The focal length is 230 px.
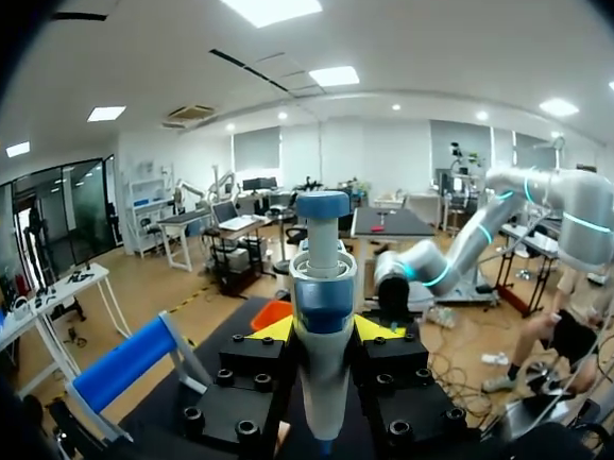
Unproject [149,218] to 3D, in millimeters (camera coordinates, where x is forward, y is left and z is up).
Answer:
(3729, 3176, 243)

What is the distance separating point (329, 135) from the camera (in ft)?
16.255

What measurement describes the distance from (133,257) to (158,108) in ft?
9.251

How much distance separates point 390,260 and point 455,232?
4231mm

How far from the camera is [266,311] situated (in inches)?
27.60

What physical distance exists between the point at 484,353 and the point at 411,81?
133.68 inches

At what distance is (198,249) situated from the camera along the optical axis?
12.758ft

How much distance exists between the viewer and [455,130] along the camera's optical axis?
13.112 ft

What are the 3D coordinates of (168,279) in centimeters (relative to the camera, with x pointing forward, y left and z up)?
(270.2, 196.6, -68.9)

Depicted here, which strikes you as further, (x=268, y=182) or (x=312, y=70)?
(x=268, y=182)

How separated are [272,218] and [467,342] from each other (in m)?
2.371

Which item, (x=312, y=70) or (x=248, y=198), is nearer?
(x=312, y=70)

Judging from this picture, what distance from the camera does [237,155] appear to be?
598.0cm

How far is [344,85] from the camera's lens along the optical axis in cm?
293.7

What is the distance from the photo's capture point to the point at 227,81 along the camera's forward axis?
2452 mm

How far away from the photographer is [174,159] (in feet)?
14.608

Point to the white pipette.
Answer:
(322,275)

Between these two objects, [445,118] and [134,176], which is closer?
[134,176]
